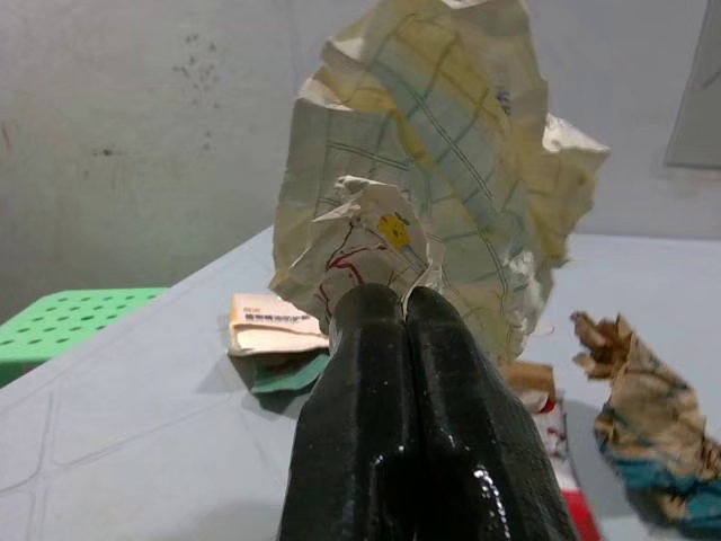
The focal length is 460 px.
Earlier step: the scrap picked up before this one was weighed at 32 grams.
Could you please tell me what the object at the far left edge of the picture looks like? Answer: It is a bright green object with rows of holes in it, and it looks like plastic.
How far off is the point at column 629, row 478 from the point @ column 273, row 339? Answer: 10 inches.
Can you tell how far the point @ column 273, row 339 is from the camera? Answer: 15 inches.
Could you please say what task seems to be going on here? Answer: The gripper seems to be picking up pieces of crumpled scrap from a white surface, perhaps to sort them.
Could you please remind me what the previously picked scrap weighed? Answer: 32 grams
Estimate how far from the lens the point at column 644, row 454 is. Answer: 9 inches.
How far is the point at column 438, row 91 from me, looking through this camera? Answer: 5 inches.
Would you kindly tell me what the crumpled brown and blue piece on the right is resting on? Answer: It is resting on the white surface.
